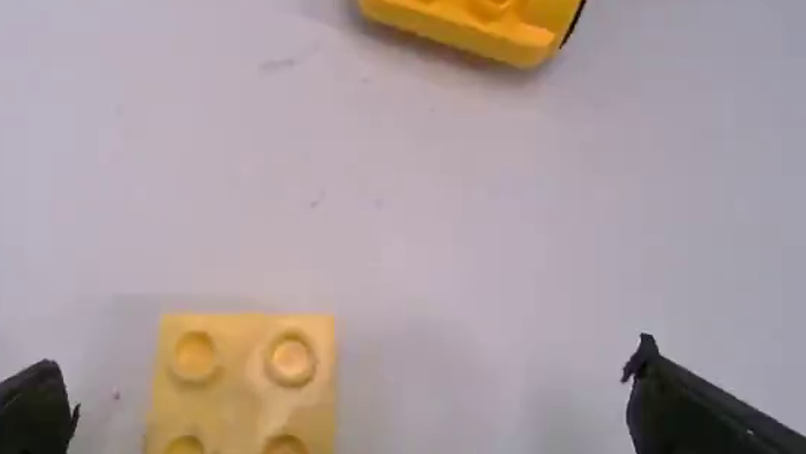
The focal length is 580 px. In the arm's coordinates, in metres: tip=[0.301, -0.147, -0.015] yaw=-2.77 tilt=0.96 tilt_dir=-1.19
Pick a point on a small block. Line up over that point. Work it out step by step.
Small block: pixel (237, 410)
Spot straight below the gripper: (352, 409)
Gap right in the image ≈ -0.019 m
Gap up in the image ≈ -0.002 m
Image right, in the arm's axes = (cos(yaw), sin(yaw)) = (cos(-2.77), sin(-2.77)) = (-0.932, -0.363)
Image up, in the arm's axes = (-sin(yaw), cos(yaw)) = (0.363, -0.932)
Move = gap right × image right + gap up × image up = -0.019 × (-0.932, -0.363) + (-0.002) × (0.363, -0.932) = (0.017, 0.009) m
New position = tip + move = (0.301, -0.147) + (0.017, 0.009) = (0.318, -0.138) m
Distance to move = √(0.017² + 0.009²) = 0.019 m
Lined up before the move (within 0.02 m)? 0.019 < 0.02, so yes
